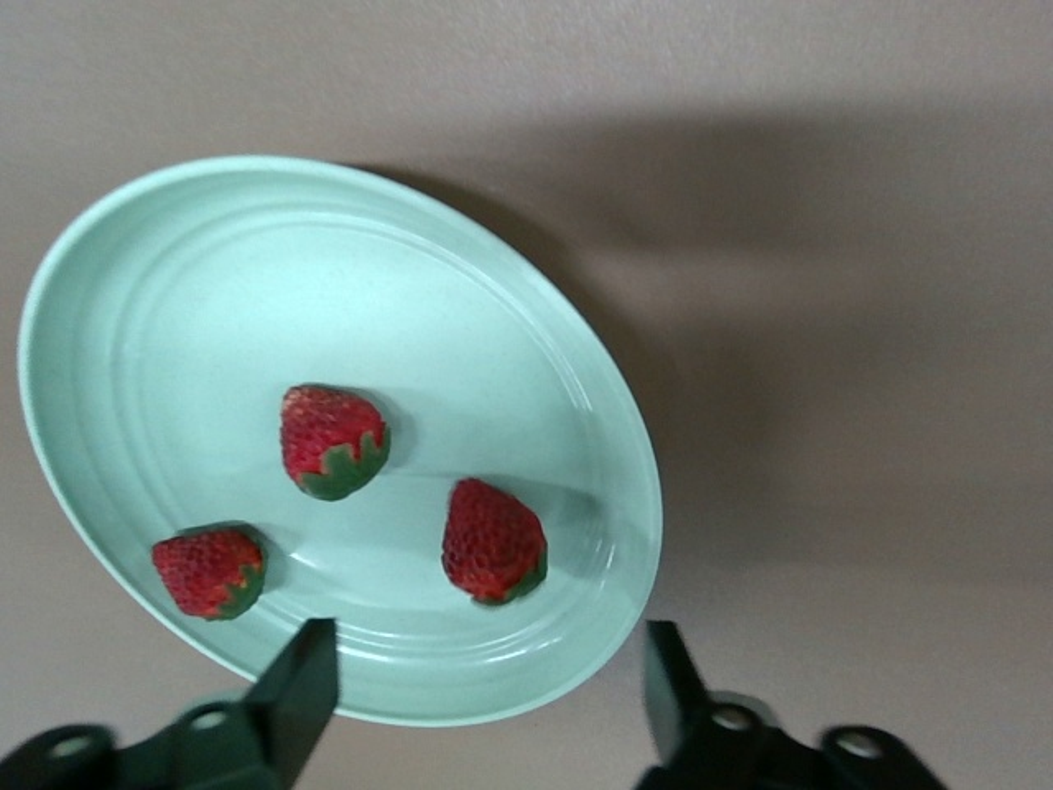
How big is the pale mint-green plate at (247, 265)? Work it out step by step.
Actual size ≈ 18.8 cm
Opposite edges: (61, 237), (623, 642)
Size in the image = sqrt((623 - 61)^2 + (642 - 237)^2) = 693 px
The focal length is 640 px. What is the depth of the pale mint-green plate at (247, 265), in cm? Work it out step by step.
Depth = focal length * actual size / size in the image = 640 * 18.8 / 693 = 17.4 cm
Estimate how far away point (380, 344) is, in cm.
18.7
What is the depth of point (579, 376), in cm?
17.0
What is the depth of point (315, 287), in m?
0.182
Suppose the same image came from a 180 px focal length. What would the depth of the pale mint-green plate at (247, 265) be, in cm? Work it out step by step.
Depth = focal length * actual size / size in the image = 180 * 18.8 / 693 = 4.9 cm
